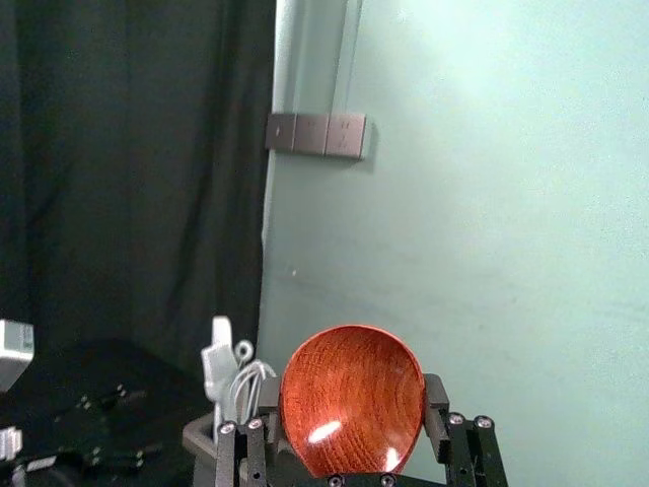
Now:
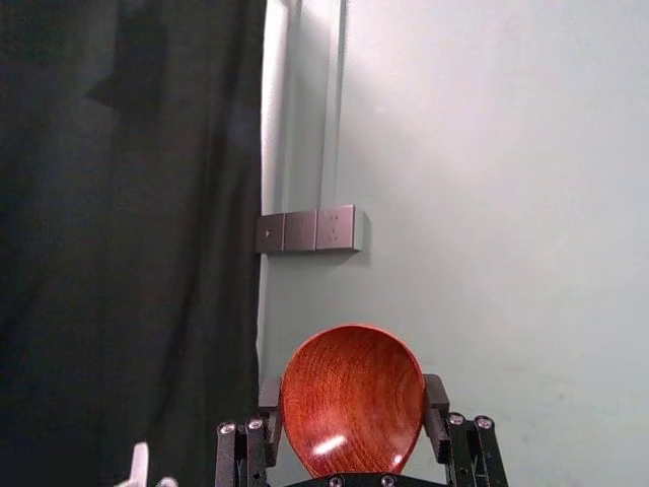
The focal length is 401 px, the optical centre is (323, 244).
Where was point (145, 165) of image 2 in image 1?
[162, 51]
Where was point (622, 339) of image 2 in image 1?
[571, 260]
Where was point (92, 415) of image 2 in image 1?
[122, 282]
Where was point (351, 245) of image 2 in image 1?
[358, 154]
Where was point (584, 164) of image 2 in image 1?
[582, 107]
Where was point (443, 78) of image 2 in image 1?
out of view
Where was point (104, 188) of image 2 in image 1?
[124, 73]
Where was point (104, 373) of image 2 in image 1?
[131, 249]
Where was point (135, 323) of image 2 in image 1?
[156, 206]
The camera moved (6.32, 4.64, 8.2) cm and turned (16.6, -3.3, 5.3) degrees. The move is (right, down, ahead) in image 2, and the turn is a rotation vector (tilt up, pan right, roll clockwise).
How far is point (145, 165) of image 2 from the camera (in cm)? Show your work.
In image 1: (162, 51)
Lens distortion: small
Corrected for the turn = (162, 51) rotated by (-16.6, 3.3, -5.3) degrees = (190, 195)
Disparity in x = 190 - 145 = 45 px
Pixels from centre = 190 - 323 = -133 px
Depth = (focal length · move right - pixels from centre · move ahead) / disparity = (401 · 6.32 - (-133) · 8.2) / 45 = (2534.32 - (-1090.6)) / 45 = 3624.92 / 45 = 80.6 cm
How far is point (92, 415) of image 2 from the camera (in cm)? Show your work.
In image 1: (122, 282)
Lens distortion: small
Corrected for the turn = (122, 282) rotated by (-16.6, 3.3, -5.3) degrees = (146, 422)
Disparity in x = 146 - 92 = 54 px
Pixels from centre = 146 - 323 = -177 px
Depth = (focal length · move right - pixels from centre · move ahead) / disparity = (401 · 6.32 - (-177) · 8.2) / 54 = (2534.32 - (-1451.4)) / 54 = 3985.72 / 54 = 73.8 cm
